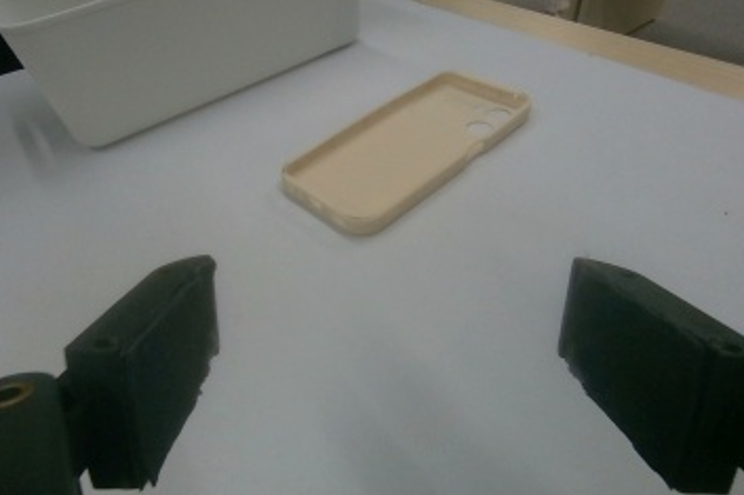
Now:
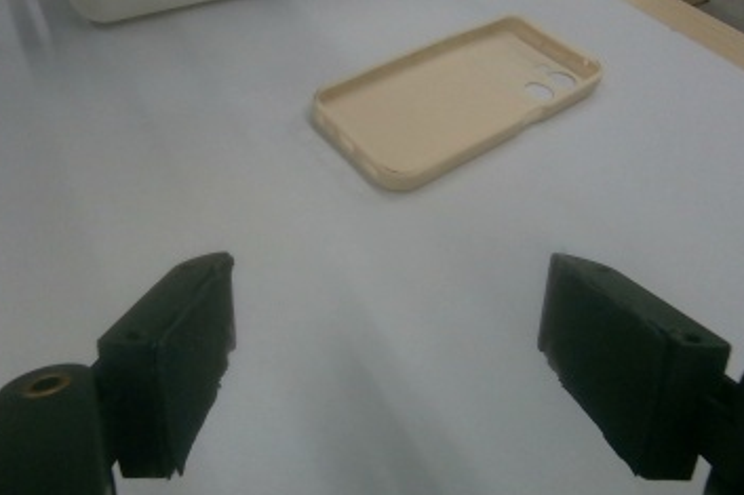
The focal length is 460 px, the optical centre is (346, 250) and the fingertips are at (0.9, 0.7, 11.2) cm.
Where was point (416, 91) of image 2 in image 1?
[371, 149]
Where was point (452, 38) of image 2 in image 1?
[396, 100]
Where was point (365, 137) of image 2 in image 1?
[329, 195]
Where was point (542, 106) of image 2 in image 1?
[481, 139]
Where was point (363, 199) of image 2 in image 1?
[336, 247]
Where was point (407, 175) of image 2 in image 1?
[371, 219]
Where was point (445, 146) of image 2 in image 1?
[402, 189]
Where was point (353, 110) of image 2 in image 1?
[318, 176]
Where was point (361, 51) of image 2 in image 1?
[321, 128]
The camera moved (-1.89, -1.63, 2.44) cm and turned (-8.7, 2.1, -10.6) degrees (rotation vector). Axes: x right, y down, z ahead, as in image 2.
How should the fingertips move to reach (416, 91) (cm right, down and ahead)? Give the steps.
In image 1: (371, 149)
Lens distortion: small
Without the rotation = (371, 149) rotated by (8.7, -2.1, 10.6) degrees = (381, 79)
Parallax in x = 381 − 416 = -35 px
Pixels from centre = 381 − 346 = 35 px
Depth = (focal length × move right − pixels from centre × move ahead) / parallax = (460 × (-1.89) − 35 × 2.44) / (-35) = (-869.4 − 85.4) / (-35) = -954.8 / (-35) = 27.3 cm
Right of the camera = (x − centre x) × depth / focal length = (416 − 346) × 27.3 / 460 = 4.2 cm
Down from the camera = (y − centre y) × depth / focal length = (91 − 250) × 27.3 / 460 = -9.4 cm
Offset = (right, down, depth) − fingertips = (4.2, -9.4, 27.3) − (0.9, 0.7, 11.2) = (3.3, -10.1, 16.1) cm
If I closed now, would that point be between the fingertips? no
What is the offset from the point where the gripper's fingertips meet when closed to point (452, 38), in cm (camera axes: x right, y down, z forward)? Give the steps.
In image 1: (396, 100)
Lens distortion: small
Without the rotation = (396, 100) rotated by (8.7, -2.1, 10.6) degrees = (417, 31)
Parallax in x = 417 − 452 = -35 px
Pixels from centre = 417 − 346 = 71 px
Depth = (focal length × move right − pixels from centre × move ahead) / parallax = (460 × (-1.89) − 71 × 2.44) / (-35) = (-869.4 − 173.24) / (-35) = -1042.64 / (-35) = 29.8 cm
Right of the camera = (x − centre x) × depth / focal length = (452 − 346) × 29.8 / 460 = 6.9 cm
Down from the camera = (y − centre y) × depth / focal length = (38 − 250) × 29.8 / 460 = -13.7 cm
Offset = (right, down, depth) − fingertips = (6.9, -13.7, 29.8) − (0.9, 0.7, 11.2) = (6.0, -14.4, 18.6) cm
If I closed now, would that point be between the fingertips? no
